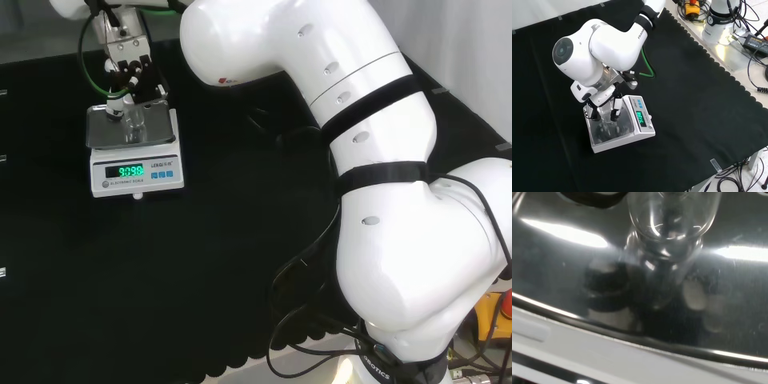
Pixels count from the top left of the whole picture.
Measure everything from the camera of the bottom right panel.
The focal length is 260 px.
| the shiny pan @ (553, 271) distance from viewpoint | 17 cm |
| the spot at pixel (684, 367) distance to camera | 15 cm |
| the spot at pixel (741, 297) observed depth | 15 cm |
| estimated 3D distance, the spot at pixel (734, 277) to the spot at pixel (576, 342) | 10 cm |
